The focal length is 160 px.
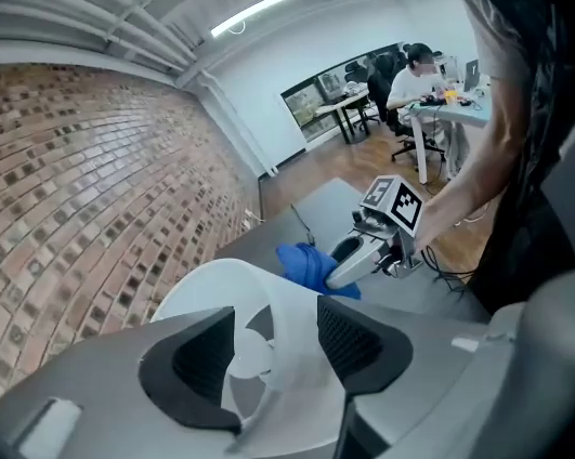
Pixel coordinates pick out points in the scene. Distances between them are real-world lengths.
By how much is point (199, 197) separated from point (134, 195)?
0.55m

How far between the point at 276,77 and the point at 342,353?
11.778 feet

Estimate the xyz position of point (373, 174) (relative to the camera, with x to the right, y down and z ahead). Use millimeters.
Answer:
(1013, -625, 1773)

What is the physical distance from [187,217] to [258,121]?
261.3cm

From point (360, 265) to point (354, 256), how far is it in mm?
16

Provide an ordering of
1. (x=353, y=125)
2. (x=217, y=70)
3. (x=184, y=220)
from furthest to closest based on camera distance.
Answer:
(x=353, y=125) > (x=217, y=70) > (x=184, y=220)

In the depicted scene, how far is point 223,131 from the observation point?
2634 mm

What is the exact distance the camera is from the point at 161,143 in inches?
36.84

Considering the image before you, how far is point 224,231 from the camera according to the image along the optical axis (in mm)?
1267

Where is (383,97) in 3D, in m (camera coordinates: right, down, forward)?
(1.003, -1.287, 1.245)

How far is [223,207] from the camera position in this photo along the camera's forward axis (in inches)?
56.24

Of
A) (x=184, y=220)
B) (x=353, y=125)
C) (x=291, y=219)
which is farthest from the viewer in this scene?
(x=353, y=125)

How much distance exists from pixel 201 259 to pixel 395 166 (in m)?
2.12

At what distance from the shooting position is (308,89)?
8.543ft

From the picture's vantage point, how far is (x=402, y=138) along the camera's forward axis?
1.91 m

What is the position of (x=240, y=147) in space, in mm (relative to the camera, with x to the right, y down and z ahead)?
(-889, -1596, 2882)

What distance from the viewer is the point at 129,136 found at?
0.65m

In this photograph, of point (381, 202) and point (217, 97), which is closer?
point (381, 202)

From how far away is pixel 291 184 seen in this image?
2.58m

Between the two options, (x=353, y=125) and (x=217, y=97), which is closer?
(x=217, y=97)

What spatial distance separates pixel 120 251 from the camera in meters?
0.45

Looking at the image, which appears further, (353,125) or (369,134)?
(353,125)

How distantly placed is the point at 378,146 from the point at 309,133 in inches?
62.62
